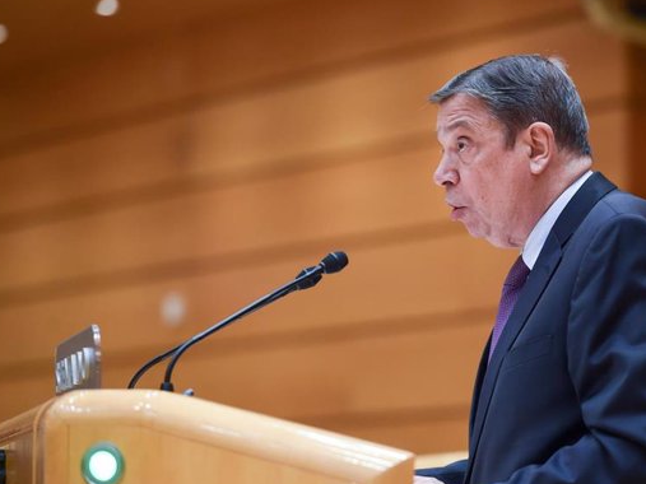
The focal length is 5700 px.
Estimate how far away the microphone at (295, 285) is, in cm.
654.9
